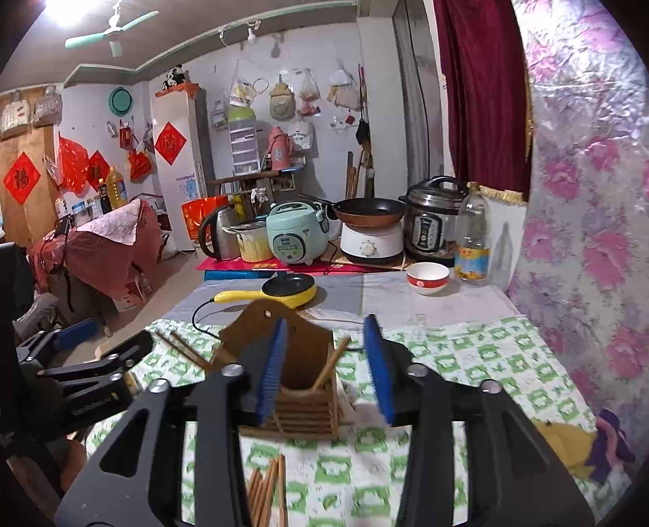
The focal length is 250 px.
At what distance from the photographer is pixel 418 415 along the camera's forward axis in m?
0.064

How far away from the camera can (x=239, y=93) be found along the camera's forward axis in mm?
1939

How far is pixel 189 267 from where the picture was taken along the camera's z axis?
211.6cm

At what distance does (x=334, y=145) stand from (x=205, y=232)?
1.637 m

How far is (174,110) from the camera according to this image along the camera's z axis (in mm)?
1742

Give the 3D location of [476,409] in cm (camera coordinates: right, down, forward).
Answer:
(5.1, 4.9, 6.2)

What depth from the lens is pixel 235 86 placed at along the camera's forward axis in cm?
191.2

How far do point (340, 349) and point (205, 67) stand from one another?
9.686 feet

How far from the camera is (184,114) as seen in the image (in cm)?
176.8

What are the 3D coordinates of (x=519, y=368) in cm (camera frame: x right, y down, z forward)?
(34.5, 18.8, 31.5)

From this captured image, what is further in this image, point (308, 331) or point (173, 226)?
point (173, 226)

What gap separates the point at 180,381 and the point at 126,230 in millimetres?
1520

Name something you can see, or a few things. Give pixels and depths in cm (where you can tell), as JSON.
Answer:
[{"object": "holder", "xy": [301, 385]}, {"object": "chopstick", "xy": [331, 363], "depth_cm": 21.1}, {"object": "yellow cloth", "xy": [569, 447]}]

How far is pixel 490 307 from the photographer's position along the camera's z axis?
0.509m

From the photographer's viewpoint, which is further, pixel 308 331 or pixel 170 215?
pixel 170 215

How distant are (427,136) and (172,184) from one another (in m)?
2.479

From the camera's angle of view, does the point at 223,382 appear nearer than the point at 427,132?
Yes

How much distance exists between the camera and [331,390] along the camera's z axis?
23.4 cm
